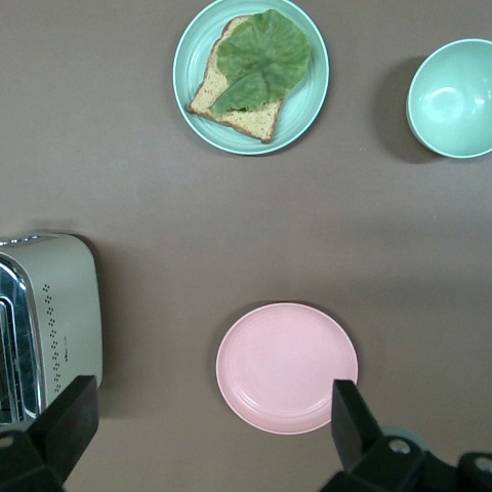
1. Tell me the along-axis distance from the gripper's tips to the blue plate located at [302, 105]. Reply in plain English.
Only counting the approach direction, the blue plate located at [302, 105] is forward of the fingertip plane by 0.371 metres.
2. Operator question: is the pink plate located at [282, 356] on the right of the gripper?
yes
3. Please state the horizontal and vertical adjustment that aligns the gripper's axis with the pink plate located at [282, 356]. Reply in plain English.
To line the gripper up with the pink plate located at [282, 356] in its own frame, it should move 0.070 metres to the right and 0.127 metres down.
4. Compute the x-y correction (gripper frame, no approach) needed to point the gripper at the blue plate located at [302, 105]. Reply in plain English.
Aligning the claw with the blue plate located at [302, 105] in the gripper's own frame takes 0.090 metres to the right and 0.219 metres up.
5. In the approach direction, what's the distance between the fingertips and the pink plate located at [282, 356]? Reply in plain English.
Counting only the direction the gripper points, the pink plate located at [282, 356] is ahead of the jaw tips by 0.402 metres.
